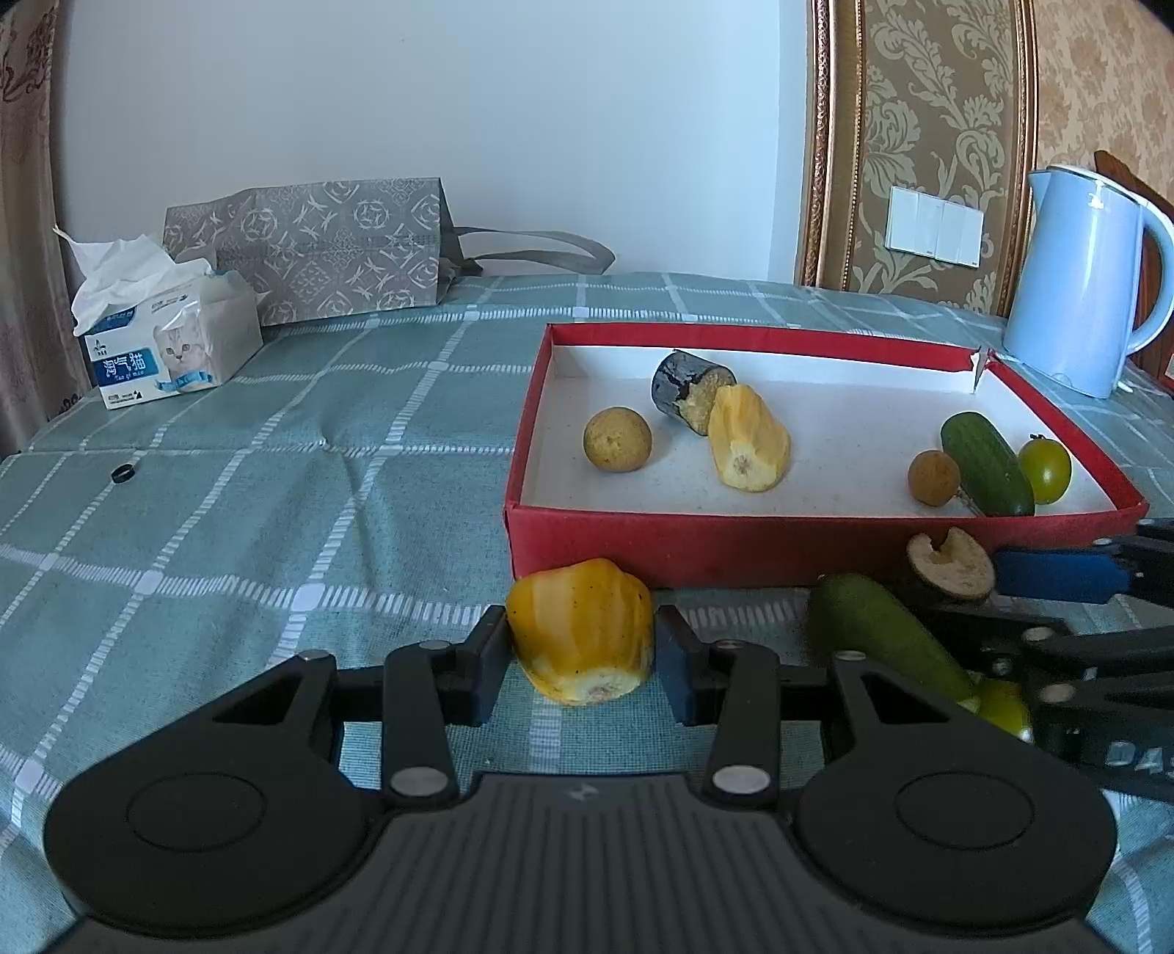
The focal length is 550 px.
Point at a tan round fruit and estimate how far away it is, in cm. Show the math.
Position in the image: (617, 439)
Opposite edges: (582, 439), (652, 439)
Apparent span = 652 - 582 = 70 px
Actual span ≈ 3.0 cm
Depth = focal length * actual span / apparent span = 550 * 3.0 / 70 = 23.6 cm
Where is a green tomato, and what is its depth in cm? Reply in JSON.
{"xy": [1046, 470], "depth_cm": 20.9}
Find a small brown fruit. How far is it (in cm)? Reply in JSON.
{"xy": [934, 478], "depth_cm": 21.5}
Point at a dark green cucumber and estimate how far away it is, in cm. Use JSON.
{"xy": [987, 463], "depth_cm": 20.9}
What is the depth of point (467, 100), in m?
0.595
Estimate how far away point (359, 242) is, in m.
0.420
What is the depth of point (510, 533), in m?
0.173
